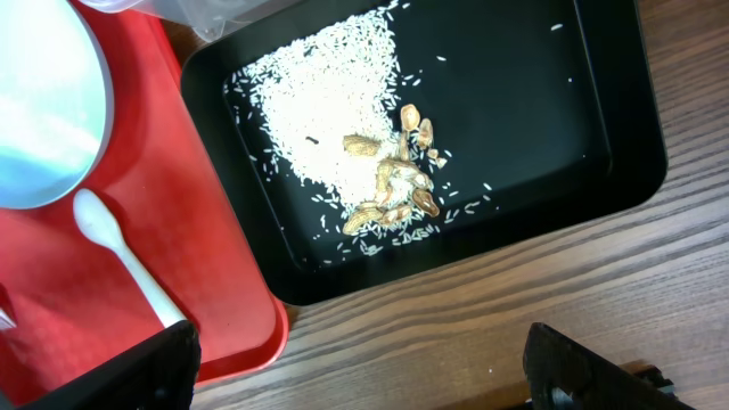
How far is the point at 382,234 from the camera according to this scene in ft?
0.93

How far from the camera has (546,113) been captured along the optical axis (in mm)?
253

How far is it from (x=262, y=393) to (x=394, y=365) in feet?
0.41

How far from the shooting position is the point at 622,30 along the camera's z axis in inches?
8.32

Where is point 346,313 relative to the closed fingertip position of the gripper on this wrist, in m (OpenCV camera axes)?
(-0.012, 0.056, 0.212)

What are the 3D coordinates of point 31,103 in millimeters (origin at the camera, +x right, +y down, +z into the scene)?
(-257, -79, 285)

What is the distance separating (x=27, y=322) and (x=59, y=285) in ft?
0.19

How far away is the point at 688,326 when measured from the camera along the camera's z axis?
11.02 inches

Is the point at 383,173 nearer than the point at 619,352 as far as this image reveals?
Yes

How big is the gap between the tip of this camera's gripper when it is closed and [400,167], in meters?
0.18

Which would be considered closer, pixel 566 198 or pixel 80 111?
pixel 566 198

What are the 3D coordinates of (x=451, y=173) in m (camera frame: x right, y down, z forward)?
(0.066, -0.022, 0.268)

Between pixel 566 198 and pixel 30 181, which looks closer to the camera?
pixel 566 198

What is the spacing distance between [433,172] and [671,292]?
0.20 meters

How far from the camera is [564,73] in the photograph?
246 mm

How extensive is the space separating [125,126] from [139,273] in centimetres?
12.2

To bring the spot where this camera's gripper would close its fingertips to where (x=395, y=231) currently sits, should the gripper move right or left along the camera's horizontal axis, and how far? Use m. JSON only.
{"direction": "right", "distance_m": 0.027}

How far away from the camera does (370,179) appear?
0.889 ft

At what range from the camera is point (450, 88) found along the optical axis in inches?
10.01

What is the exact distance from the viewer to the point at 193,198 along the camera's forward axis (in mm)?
294

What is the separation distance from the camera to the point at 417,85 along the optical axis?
0.26 meters

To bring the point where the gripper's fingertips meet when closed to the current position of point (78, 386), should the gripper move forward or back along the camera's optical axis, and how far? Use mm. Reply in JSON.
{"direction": "back", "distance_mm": 34}

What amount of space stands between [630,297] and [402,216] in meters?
0.19

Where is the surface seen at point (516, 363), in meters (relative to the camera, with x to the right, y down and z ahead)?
(0.128, 0.132, 0.302)

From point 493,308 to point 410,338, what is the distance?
0.07m
